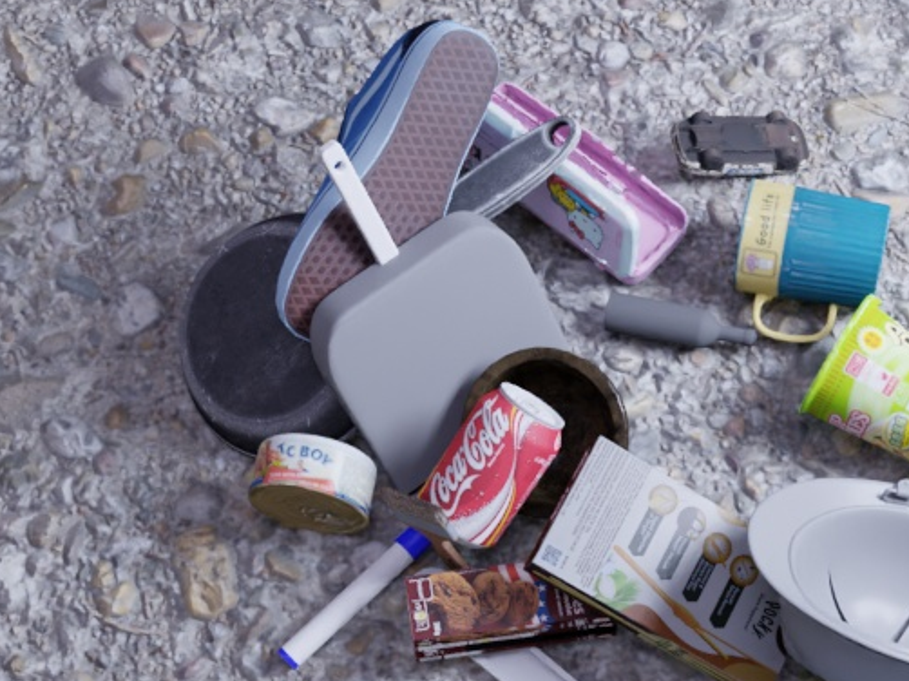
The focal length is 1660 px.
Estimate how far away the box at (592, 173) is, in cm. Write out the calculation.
Edge pixels: (487, 106), (666, 257)
Physical size ≈ 17.7 cm
Apparent size = sqrt((666 - 487)^2 + (257 - 106)^2) = 234 px
Depth = focal length * physical size / apparent size = 1660 * 17.7 / 234 = 125.6 cm
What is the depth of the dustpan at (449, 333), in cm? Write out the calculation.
Edge pixels: (327, 143), (521, 349)
Physical size ≈ 19.5 cm
Apparent size = sqrt((521 - 327)^2 + (349 - 143)^2) = 283 px
Depth = focal length * physical size / apparent size = 1660 * 19.5 / 283 = 114.4 cm
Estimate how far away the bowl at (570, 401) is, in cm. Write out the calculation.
Edge pixels: (489, 366), (556, 508)
Physical size ≈ 11.3 cm
Apparent size = sqrt((556 - 489)^2 + (508 - 366)^2) = 157 px
Depth = focal length * physical size / apparent size = 1660 * 11.3 / 157 = 119.5 cm
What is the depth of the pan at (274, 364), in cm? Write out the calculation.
Edge pixels: (562, 116), (306, 433)
Physical size ≈ 29.6 cm
Apparent size = sqrt((562 - 306)^2 + (433 - 116)^2) = 407 px
Depth = focal length * physical size / apparent size = 1660 * 29.6 / 407 = 120.7 cm
